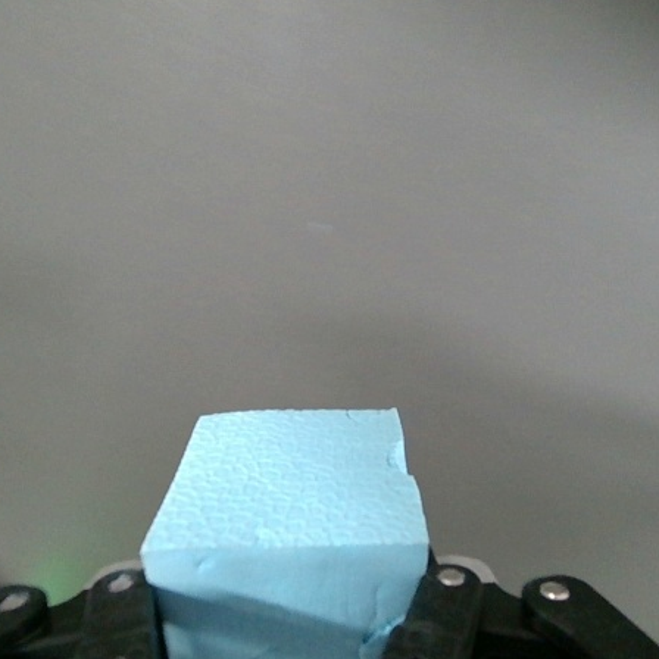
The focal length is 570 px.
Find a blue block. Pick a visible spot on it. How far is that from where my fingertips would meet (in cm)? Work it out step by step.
Where the fingertips would meet: at (302, 554), depth ≈ 16.4 cm
Blue block: at (286, 546), depth ≈ 10.8 cm
Ahead = object depth − fingertip depth = 10.8 − 16.4 = -5.6 cm
Right of the fingertips ≈ 0.0 cm
Down from the fingertips ≈ -2.3 cm
Total distance = √(ahead² + right² + down²) = √((-5.6)² + 0.0² + (-2.3)²) = 6.1 cm
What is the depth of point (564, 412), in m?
0.546
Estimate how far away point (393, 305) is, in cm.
51.1
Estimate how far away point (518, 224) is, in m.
0.487
